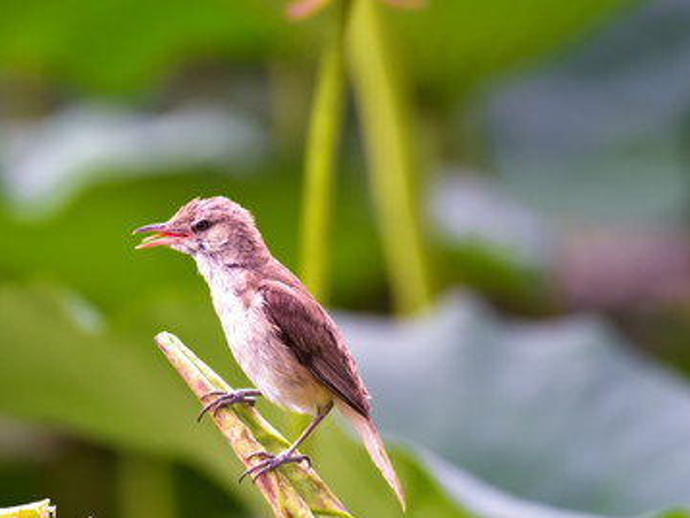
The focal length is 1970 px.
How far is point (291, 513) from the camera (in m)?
0.758
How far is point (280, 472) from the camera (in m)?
0.776
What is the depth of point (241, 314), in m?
0.857
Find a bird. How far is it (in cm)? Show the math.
Pixel: (272, 328)
Edges: (187, 205), (403, 509)
Size in pixels = √((403 − 187)² + (509 − 205)²) = 373 px
Actual size ≈ 16.5 cm
Distance = focal length × actual size ÷ size in pixels = 1970 × 16.5 ÷ 373 = 87.1 cm
